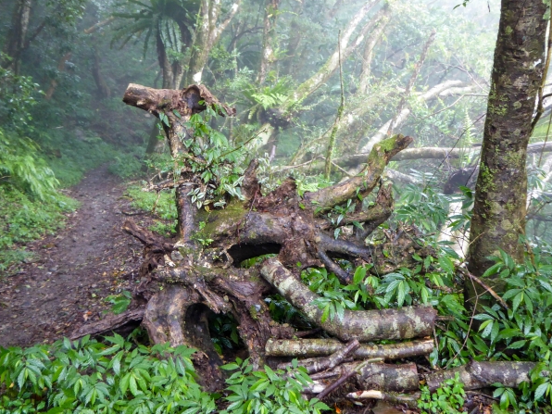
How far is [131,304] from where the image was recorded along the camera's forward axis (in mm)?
4041

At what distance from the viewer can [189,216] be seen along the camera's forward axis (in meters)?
4.33

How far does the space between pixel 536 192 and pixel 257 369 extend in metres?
4.17

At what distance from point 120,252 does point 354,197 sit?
4755 millimetres

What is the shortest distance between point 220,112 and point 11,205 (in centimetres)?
579

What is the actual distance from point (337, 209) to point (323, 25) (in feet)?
55.8

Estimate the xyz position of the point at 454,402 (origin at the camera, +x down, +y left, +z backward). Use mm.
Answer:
(1587, -1447, -2943)

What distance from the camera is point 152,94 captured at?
4592 mm

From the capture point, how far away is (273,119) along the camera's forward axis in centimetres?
1235

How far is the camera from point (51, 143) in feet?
42.0

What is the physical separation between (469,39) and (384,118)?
5.04 m

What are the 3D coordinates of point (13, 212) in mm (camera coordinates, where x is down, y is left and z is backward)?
(116, 5433, -7482)

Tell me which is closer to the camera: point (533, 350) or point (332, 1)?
point (533, 350)

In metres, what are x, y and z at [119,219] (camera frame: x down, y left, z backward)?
(0.29, 3.73, -8.65)

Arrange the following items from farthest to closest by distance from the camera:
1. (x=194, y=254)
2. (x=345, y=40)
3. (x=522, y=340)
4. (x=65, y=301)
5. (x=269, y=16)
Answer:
1. (x=345, y=40)
2. (x=269, y=16)
3. (x=65, y=301)
4. (x=194, y=254)
5. (x=522, y=340)

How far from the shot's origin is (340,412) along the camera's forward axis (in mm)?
2976

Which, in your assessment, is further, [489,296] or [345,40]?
[345,40]

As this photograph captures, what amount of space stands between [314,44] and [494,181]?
1713cm

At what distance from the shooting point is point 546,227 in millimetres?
11279

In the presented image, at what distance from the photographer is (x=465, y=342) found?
3.29 metres

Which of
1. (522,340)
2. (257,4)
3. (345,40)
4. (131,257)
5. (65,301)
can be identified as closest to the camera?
(522,340)

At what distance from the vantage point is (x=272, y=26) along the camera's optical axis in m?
12.3

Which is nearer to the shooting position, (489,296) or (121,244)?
(489,296)
